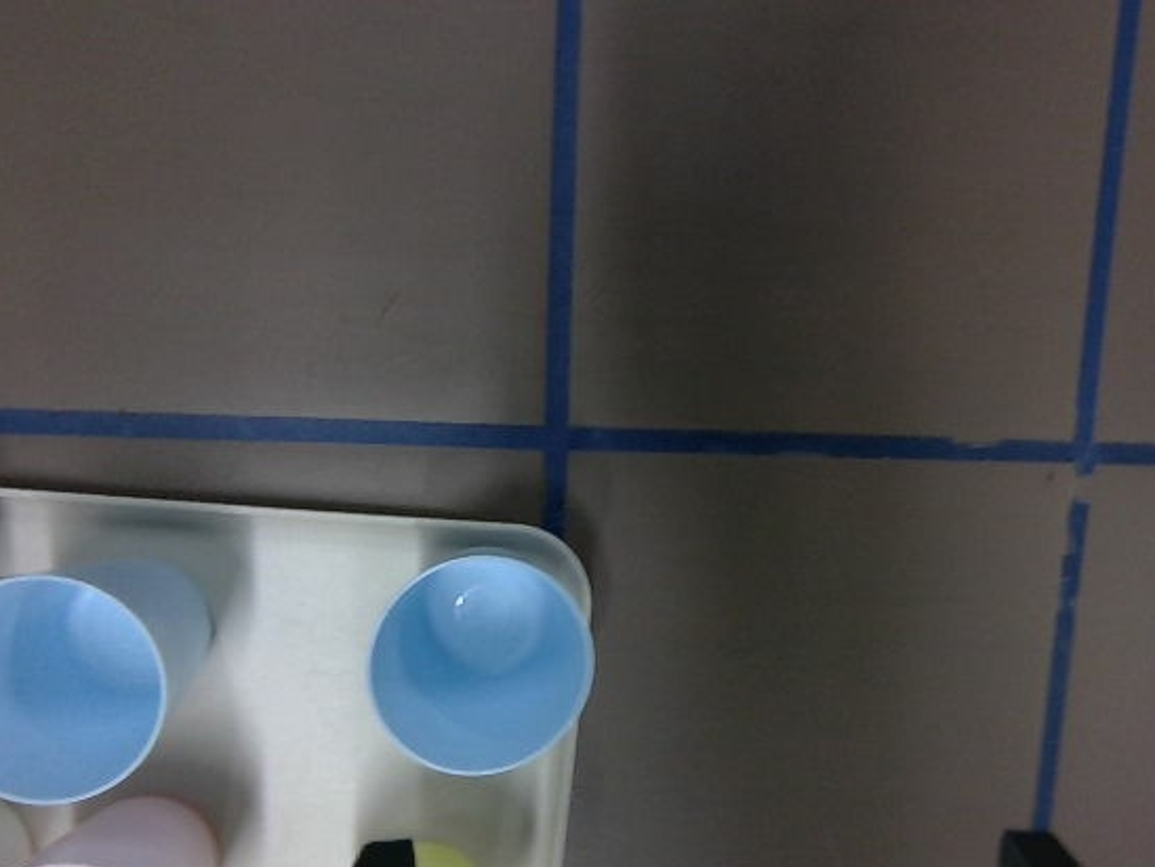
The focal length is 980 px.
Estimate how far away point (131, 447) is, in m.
0.39
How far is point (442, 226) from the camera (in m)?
0.39
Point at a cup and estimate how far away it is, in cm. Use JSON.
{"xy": [70, 663], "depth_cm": 38.6}
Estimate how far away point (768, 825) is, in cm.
44.9
